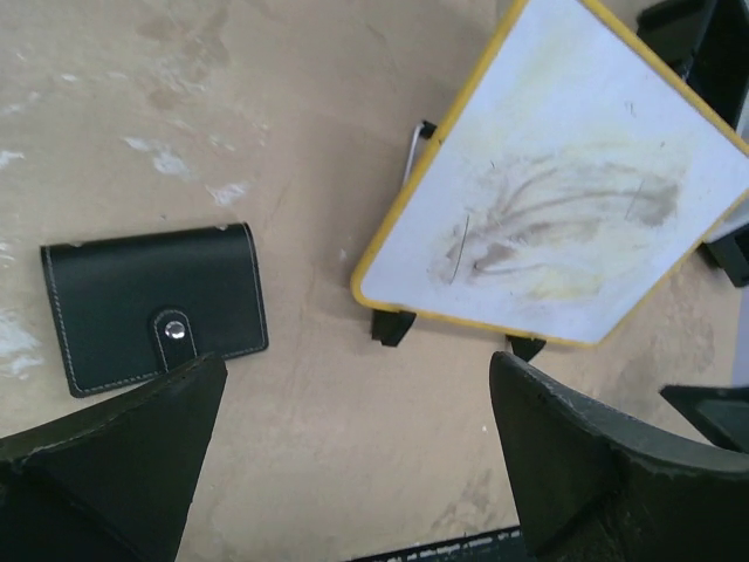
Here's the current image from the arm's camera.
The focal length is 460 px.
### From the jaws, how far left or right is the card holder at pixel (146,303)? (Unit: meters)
0.115 m to the left

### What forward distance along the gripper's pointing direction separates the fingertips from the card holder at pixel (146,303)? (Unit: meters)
0.073 m

